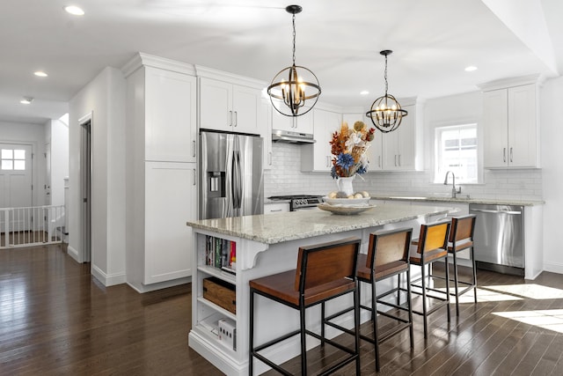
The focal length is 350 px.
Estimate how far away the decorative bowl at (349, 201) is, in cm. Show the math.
Edges: (323, 200), (369, 202)
True size ≈ 37.8 cm
Size in the image = √((369 − 323)² + (202 − 200)²) = 46 px
Distance from the camera = focal length × true size / size in the image = 350 × 37.8 / 46 = 287.6 cm
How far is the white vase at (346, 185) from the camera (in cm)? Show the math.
Edges: (347, 177), (347, 195)
True size ≈ 16.1 cm
Size in the image = 195 − 177 = 18 px
Distance from the camera = focal length × true size / size in the image = 350 × 16.1 / 18 = 313.1 cm
